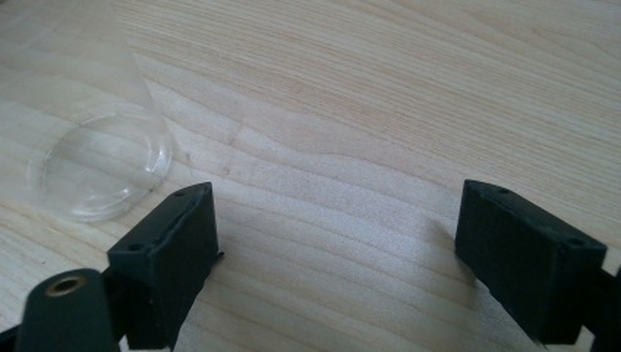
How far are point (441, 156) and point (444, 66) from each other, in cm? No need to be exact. Point (444, 66) lies at a distance from point (441, 156) of about 5 cm.
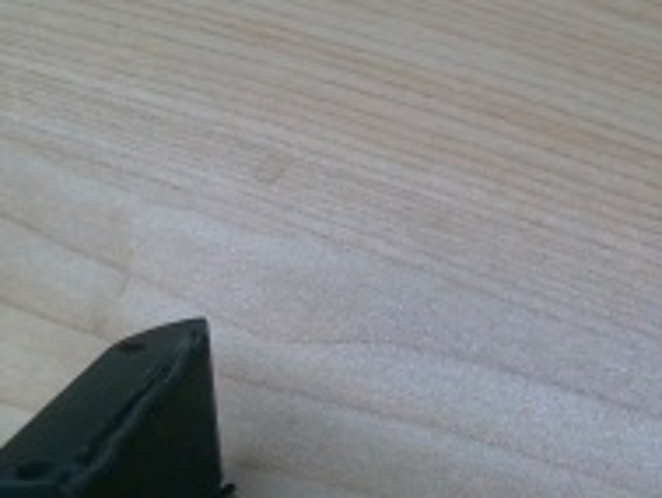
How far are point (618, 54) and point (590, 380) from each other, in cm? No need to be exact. Point (590, 380) lies at a distance from point (618, 54) of about 7 cm.
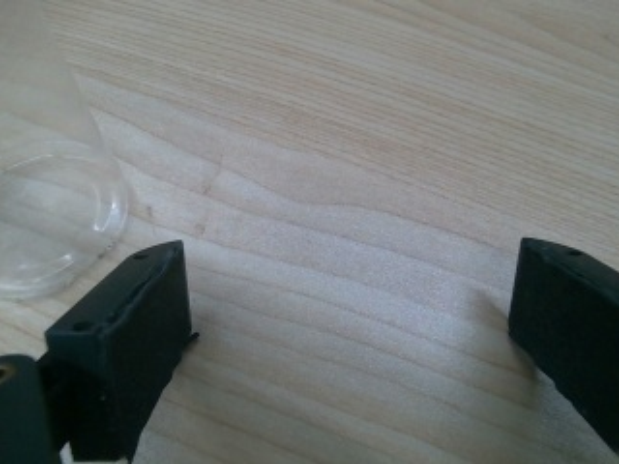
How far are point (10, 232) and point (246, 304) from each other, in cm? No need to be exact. Point (246, 304) lies at a distance from point (10, 232) of about 7 cm.
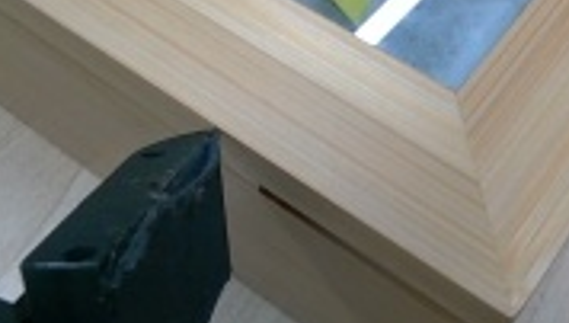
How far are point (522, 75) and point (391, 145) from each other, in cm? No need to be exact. Point (391, 145) lies at a distance from point (522, 75) of about 2 cm.
